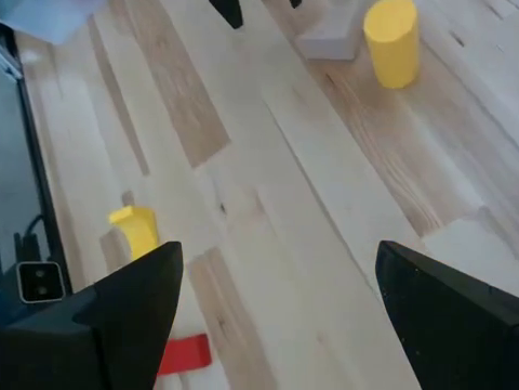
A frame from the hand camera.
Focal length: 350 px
[request] Say whether the arm needs to shift left or right to align with the pale wood block at 329,42. Format: JSON
[reply] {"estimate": "right"}
[request] How far must you still advance to be level with the pale wood block at 329,42 (centimeters)? Format: JSON
[reply] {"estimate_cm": 18.9}
